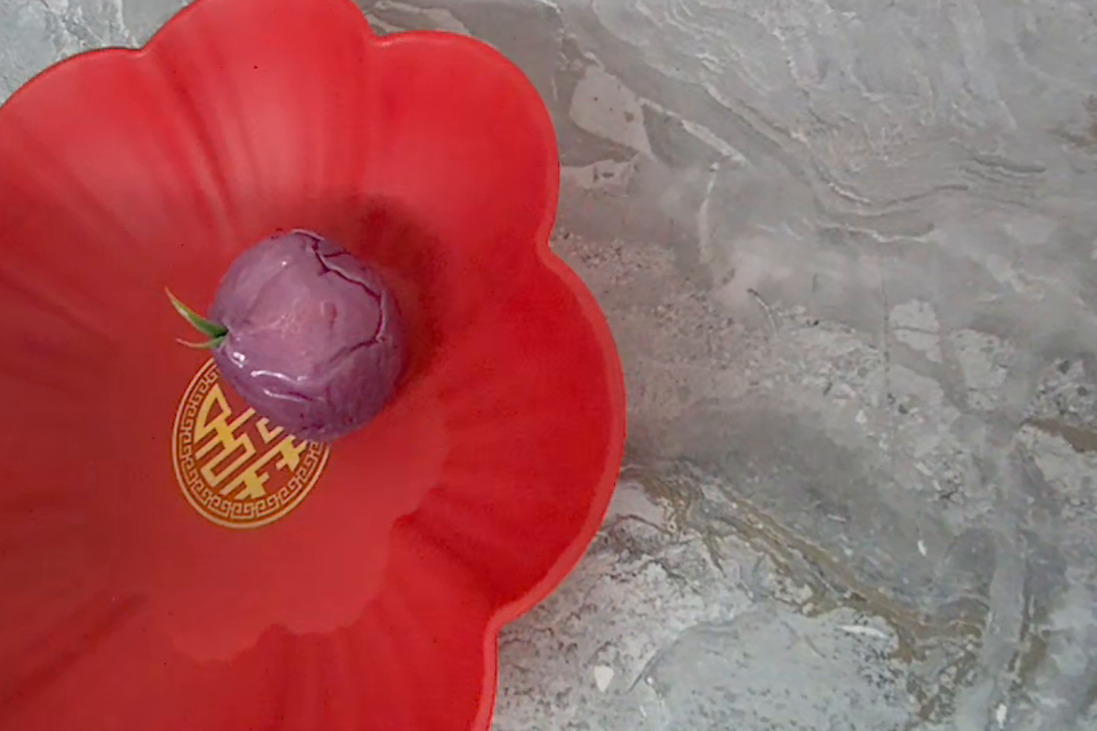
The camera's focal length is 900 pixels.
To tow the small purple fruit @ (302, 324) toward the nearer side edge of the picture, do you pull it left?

yes

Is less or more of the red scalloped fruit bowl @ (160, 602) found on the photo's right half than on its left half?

less

